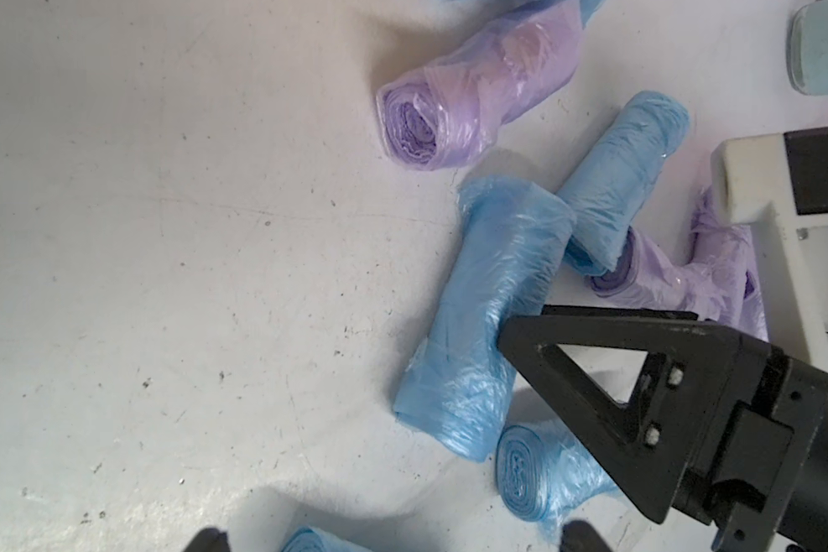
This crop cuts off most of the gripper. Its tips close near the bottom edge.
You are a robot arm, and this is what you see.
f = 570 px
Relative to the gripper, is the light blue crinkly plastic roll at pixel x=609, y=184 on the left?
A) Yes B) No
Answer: B)
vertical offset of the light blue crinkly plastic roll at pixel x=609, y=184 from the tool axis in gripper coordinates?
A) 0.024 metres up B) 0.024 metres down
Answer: B)
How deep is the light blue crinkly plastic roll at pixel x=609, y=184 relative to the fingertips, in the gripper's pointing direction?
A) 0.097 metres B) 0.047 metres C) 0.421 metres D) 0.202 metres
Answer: D)
